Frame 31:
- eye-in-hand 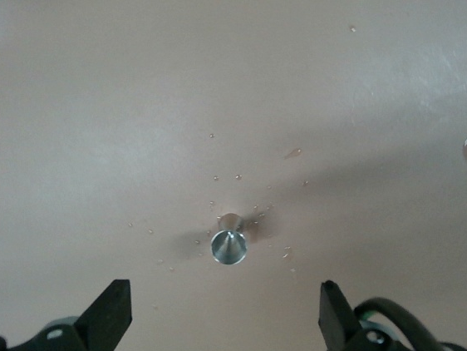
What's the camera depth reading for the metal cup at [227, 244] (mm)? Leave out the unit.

439

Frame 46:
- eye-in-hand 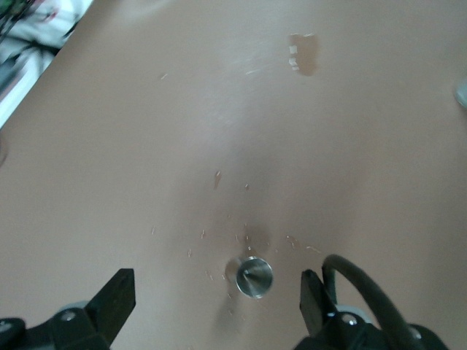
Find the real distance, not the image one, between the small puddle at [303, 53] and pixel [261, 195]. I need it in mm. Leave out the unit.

328

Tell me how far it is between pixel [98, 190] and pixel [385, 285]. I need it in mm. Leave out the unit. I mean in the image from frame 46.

527

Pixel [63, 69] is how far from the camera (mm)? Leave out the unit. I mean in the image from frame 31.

522

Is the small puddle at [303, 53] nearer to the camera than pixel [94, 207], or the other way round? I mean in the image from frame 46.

pixel [94, 207]

